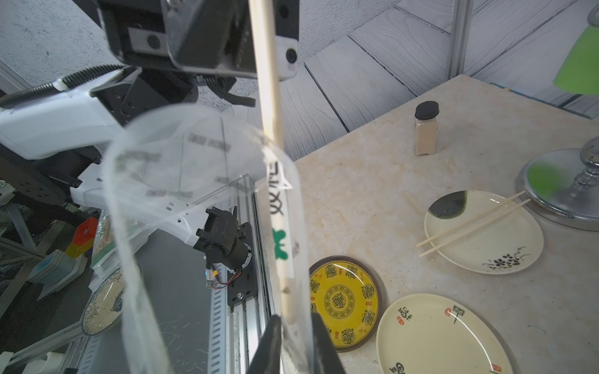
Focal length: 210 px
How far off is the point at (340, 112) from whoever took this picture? It's about 26in away.
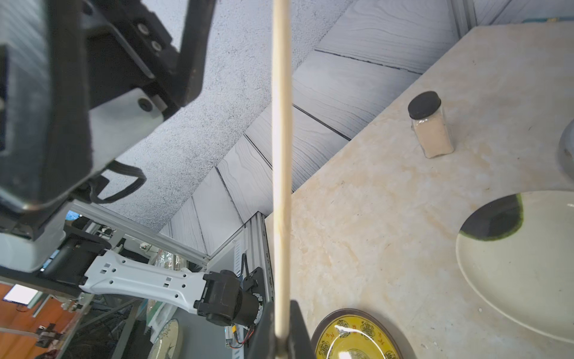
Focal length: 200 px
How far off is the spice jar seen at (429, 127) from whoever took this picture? It's about 13in away.
